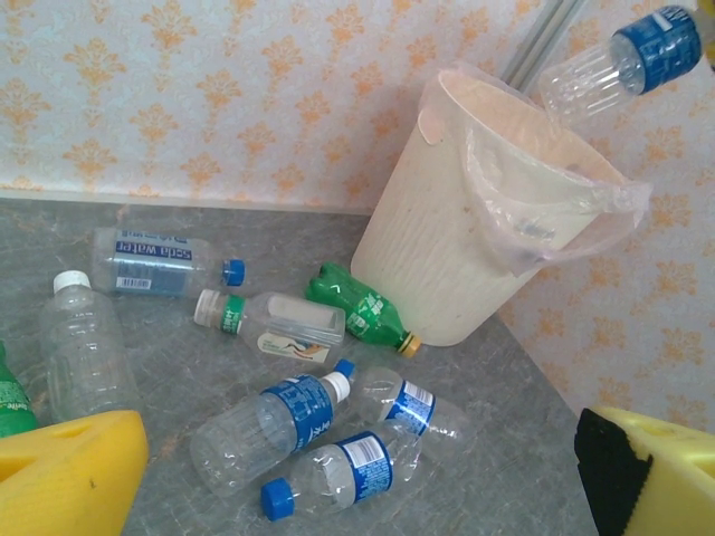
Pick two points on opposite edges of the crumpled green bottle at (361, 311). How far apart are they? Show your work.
True size ≈ 15.7 cm
Opposite edges: (315, 277), (415, 350)
Size in the image = √((415 − 315)² + (350 − 277)²) = 124 px
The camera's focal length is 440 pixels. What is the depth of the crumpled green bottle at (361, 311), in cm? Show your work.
Distance = focal length × true size / size in the image = 440 × 15.7 / 124 = 55.7 cm
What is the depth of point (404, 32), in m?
0.636
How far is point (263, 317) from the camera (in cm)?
47.5
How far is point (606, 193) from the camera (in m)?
0.427
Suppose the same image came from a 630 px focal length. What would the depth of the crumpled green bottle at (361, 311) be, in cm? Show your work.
Distance = focal length × true size / size in the image = 630 × 15.7 / 124 = 79.8 cm
